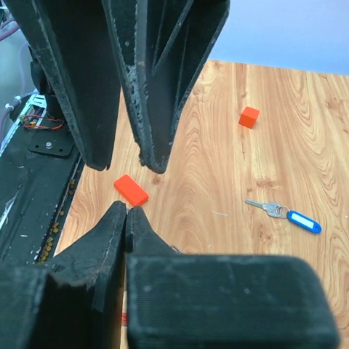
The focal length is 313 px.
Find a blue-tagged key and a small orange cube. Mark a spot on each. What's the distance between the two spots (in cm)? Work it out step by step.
Blue-tagged key: at (293, 216), depth ≈ 43.8 cm
Small orange cube: at (248, 116), depth ≈ 54.2 cm
Offset across the image ≈ 16.1 cm
Depth offset = 54.2 - 43.8 = 10.4 cm
Straight-line distance = √(offset across the image² + depth offset²) = √(16.1² + 10.4²) = 19.2 cm
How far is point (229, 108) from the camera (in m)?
0.585
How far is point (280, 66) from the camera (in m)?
0.738
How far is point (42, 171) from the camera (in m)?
0.482
